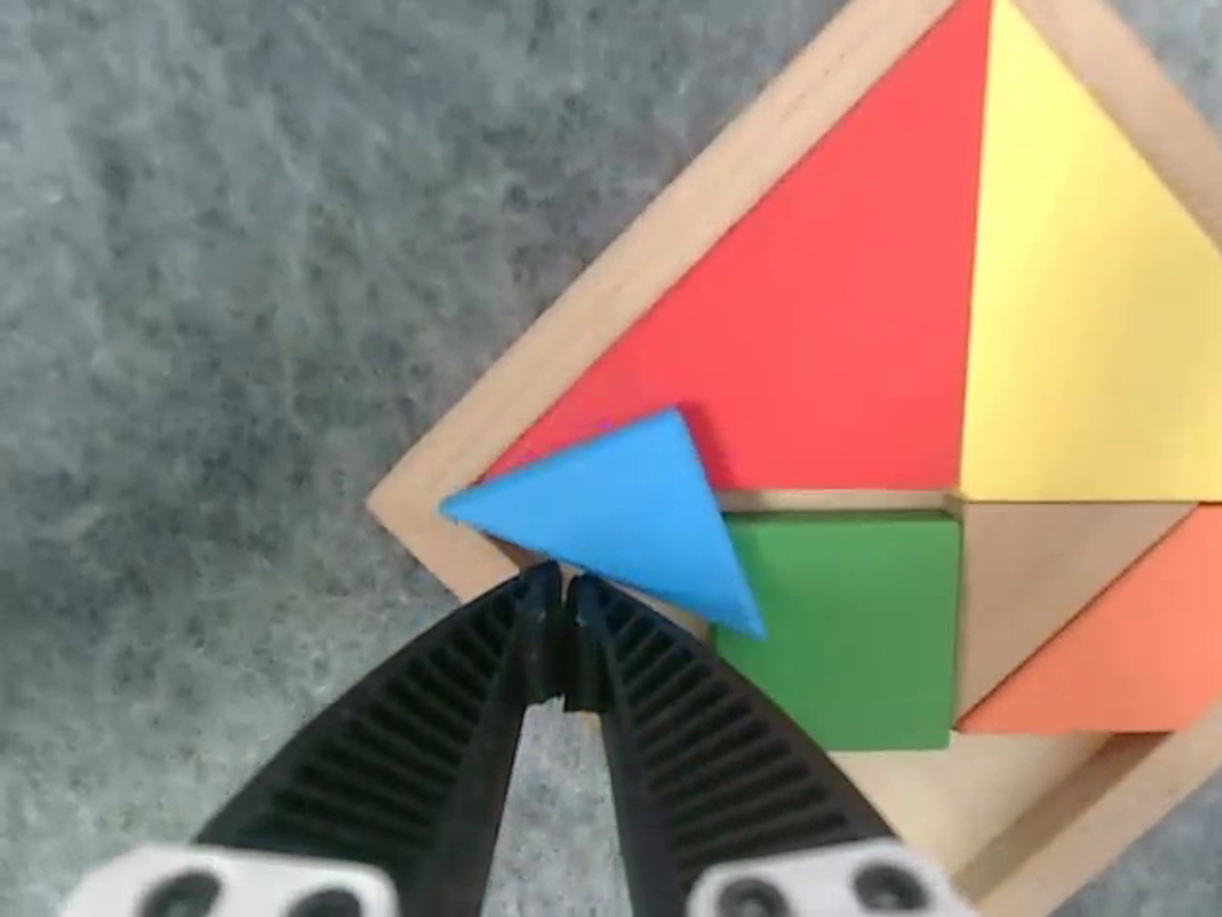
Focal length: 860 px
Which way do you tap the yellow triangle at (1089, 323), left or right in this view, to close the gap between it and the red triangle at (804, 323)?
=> left
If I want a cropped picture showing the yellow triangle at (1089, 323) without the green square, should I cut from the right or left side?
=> left
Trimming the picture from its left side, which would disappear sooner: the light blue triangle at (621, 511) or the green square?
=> the light blue triangle
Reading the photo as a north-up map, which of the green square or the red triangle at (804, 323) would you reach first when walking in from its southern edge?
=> the green square
